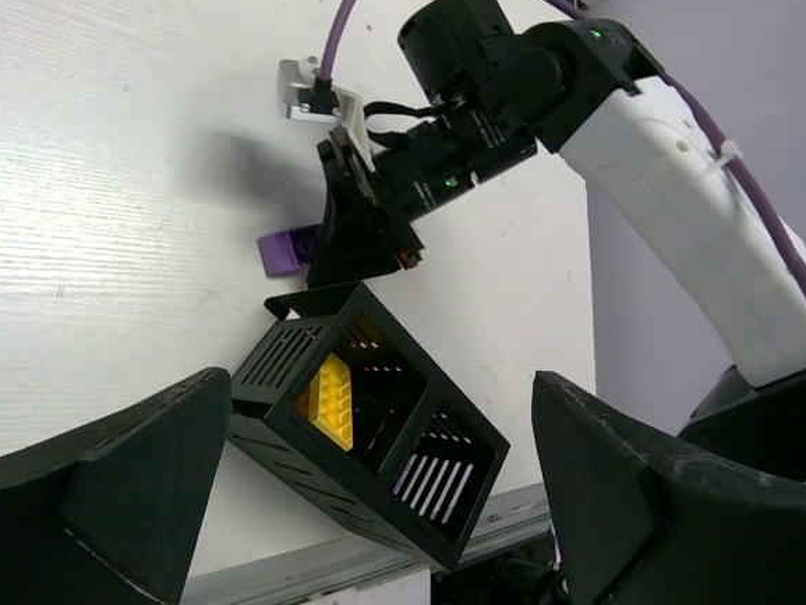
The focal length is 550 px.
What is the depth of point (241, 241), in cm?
43.5
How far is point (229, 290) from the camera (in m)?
0.426
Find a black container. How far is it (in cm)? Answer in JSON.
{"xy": [419, 474], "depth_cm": 45.3}
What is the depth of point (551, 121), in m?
0.323
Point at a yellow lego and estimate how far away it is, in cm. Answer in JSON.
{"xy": [329, 391], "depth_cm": 38.3}
